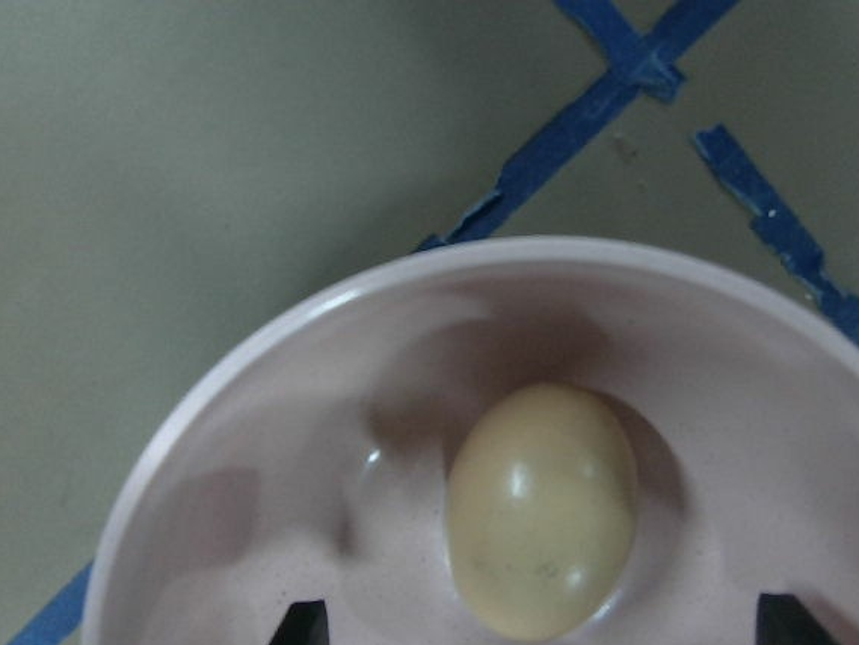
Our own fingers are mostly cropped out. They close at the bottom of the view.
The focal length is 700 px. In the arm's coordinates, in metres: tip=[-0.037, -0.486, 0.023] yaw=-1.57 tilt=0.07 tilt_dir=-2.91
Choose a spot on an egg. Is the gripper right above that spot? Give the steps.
Egg: at (541, 497)
Where the gripper would land: (536, 615)
Error right in the picture: about 0.000 m
Error up in the picture: about 0.032 m
Picture right, in the arm's axes = (cos(yaw), sin(yaw)) = (cos(-1.57), sin(-1.57)) = (0.001, -1.000)
Picture up, in the arm's axes = (-sin(yaw), cos(yaw)) = (1.000, 0.001)
Move = error right * picture right + error up * picture up = 0.000 * (0.001, -1.000) + 0.032 * (1.000, 0.001) = (0.032, 0.000) m
Target = tip + move = (-0.037, -0.486) + (0.032, 0.000) = (-0.005, -0.486) m
Length of the move = sqrt(0.032^2 + 0.000^2) = 0.032 m
Lined up (within 0.02 m)? 0.032 >= 0.02, so no
